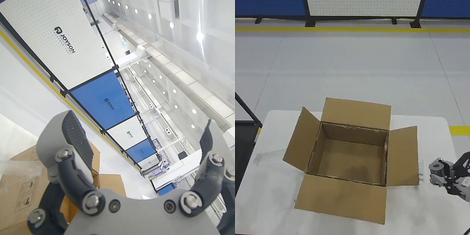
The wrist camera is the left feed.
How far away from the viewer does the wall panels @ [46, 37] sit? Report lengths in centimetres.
200 cm
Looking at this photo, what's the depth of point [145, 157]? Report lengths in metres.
5.48 m
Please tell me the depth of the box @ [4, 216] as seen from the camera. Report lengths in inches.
13 in
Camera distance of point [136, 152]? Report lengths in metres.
5.00 m
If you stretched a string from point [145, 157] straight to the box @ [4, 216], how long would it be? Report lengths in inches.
218 in
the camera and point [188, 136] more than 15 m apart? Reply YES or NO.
NO
